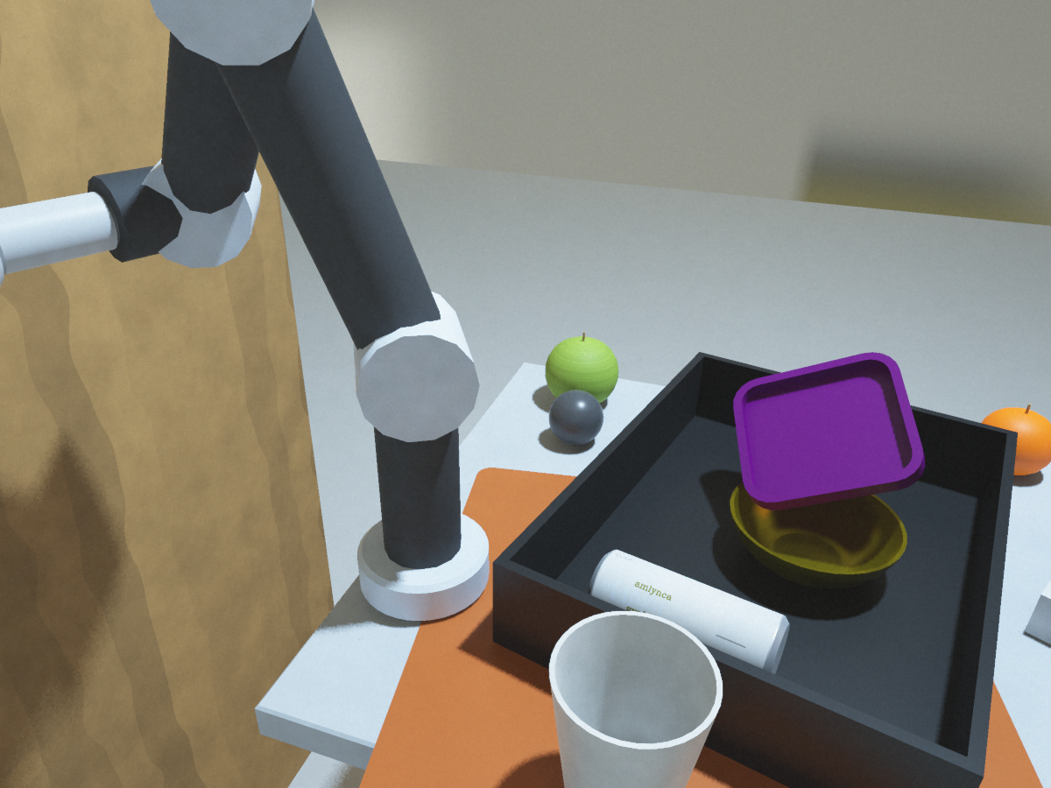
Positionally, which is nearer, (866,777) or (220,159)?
(866,777)

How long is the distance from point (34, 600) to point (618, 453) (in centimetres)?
57.3

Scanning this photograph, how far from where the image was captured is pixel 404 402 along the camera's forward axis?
0.494 m

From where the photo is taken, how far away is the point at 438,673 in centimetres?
53.8

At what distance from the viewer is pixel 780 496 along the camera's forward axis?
630 millimetres

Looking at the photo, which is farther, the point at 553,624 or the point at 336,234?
the point at 553,624

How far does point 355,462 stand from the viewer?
212.5 cm

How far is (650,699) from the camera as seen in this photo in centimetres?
46.2

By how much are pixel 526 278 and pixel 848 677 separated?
2973 millimetres

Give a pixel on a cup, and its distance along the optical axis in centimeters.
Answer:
[631,701], 46.8 centimeters

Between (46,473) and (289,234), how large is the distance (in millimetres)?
3395

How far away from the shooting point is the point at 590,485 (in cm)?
62.9

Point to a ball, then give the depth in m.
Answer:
(575, 417), 0.767 m

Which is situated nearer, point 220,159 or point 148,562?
point 220,159

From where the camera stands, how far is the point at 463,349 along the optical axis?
49.1 cm

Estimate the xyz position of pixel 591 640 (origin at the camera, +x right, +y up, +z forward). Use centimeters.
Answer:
(3.8, -14.2, 44.6)

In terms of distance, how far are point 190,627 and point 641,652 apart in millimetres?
723

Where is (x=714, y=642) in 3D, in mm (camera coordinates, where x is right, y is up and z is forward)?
(125, -165, 513)

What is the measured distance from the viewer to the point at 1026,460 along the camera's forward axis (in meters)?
0.736
